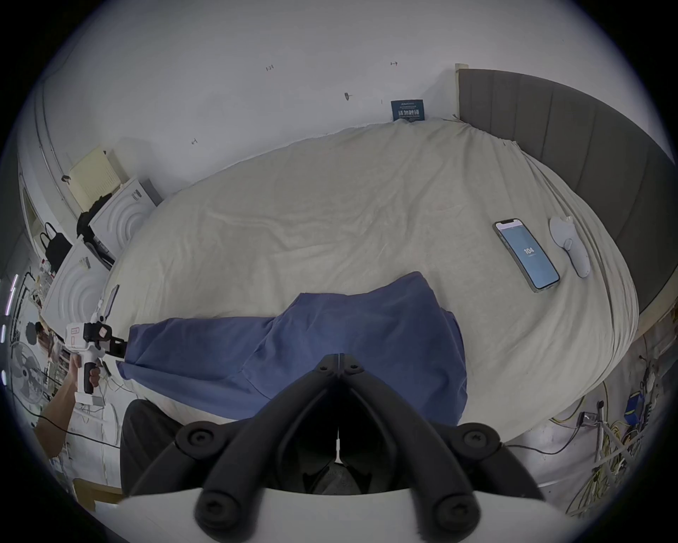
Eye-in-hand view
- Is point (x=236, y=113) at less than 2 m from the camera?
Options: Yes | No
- Yes
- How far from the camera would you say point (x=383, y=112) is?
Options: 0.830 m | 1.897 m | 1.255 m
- 0.830 m
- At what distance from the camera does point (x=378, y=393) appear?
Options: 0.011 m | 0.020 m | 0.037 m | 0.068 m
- 0.068 m
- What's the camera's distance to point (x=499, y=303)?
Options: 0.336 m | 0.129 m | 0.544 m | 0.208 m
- 0.208 m
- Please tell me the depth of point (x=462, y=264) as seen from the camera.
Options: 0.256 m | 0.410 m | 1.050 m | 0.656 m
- 0.256 m
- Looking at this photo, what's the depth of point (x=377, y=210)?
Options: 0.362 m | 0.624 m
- 0.362 m
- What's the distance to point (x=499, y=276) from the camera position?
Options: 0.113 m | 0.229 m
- 0.229 m
